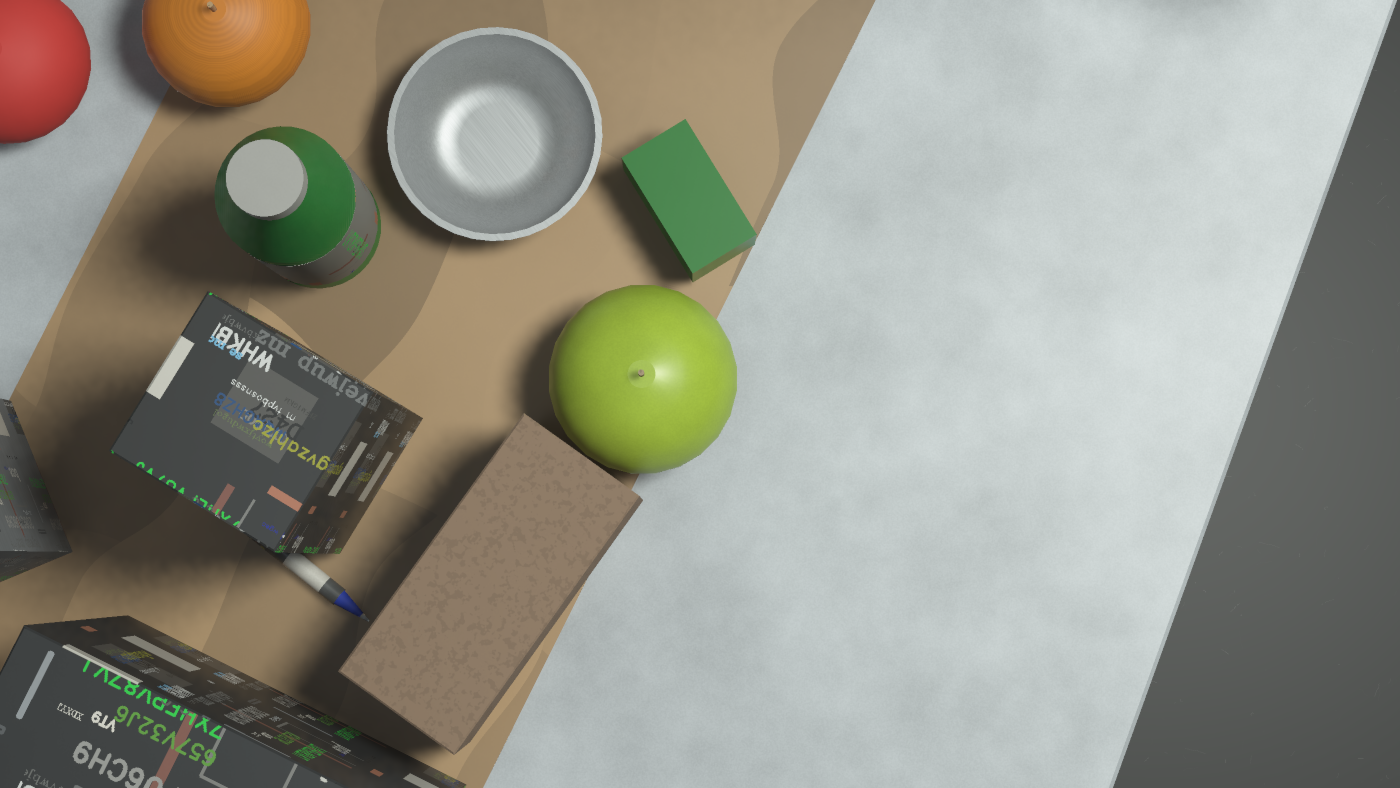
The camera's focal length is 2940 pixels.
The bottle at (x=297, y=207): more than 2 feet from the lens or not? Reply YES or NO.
YES.

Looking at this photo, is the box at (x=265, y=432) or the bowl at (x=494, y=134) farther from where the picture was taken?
The bowl.

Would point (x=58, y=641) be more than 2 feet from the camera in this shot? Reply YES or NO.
YES.

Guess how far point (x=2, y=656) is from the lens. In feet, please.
4.2 feet.

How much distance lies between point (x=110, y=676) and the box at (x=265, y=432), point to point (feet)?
0.3 feet.

